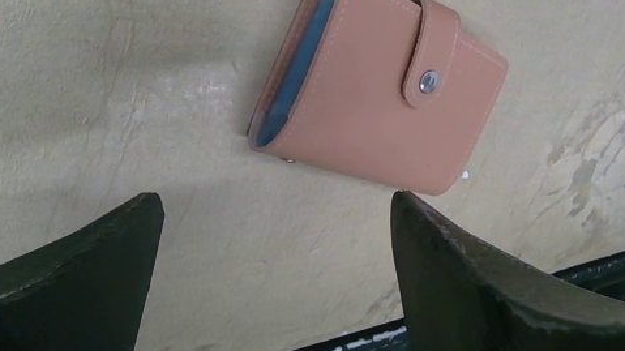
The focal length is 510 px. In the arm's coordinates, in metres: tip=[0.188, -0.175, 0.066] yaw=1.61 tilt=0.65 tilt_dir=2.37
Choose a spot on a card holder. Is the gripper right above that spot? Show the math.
Card holder: at (381, 91)
Where the gripper would land: (209, 131)
Gap right in the picture ≈ 0.063 m
Gap up in the picture ≈ 0.013 m
Picture right, in the arm's axes = (cos(yaw), sin(yaw)) = (cos(1.61), sin(1.61)) = (-0.039, 0.999)
Picture up, in the arm's axes = (-sin(yaw), cos(yaw)) = (-0.999, -0.039)
Move = gap right * picture right + gap up * picture up = 0.063 * (-0.039, 0.999) + 0.013 * (-0.999, -0.039) = (-0.015, 0.062) m
Goal = tip + move = (0.188, -0.175) + (-0.015, 0.062) = (0.173, -0.113) m
Length of the move = sqrt((-0.015)^2 + 0.062^2) = 0.064 m
Lined up (within 0.02 m)? 0.064 >= 0.02, so no
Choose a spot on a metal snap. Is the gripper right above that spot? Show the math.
Metal snap: at (431, 78)
Where the gripper would land: (209, 131)
Gap right in the picture ≈ 0.084 m
Gap up in the picture ≈ 0.016 m
Picture right, in the arm's axes = (cos(yaw), sin(yaw)) = (cos(1.61), sin(1.61)) = (-0.039, 0.999)
Picture up, in the arm's axes = (-sin(yaw), cos(yaw)) = (-0.999, -0.039)
Move = gap right * picture right + gap up * picture up = 0.084 * (-0.039, 0.999) + 0.016 * (-0.999, -0.039) = (-0.019, 0.083) m
Goal = tip + move = (0.188, -0.175) + (-0.019, 0.083) = (0.169, -0.092) m
Length of the move = sqrt((-0.019)^2 + 0.083^2) = 0.085 m
Lined up (within 0.02 m)? 0.085 >= 0.02, so no
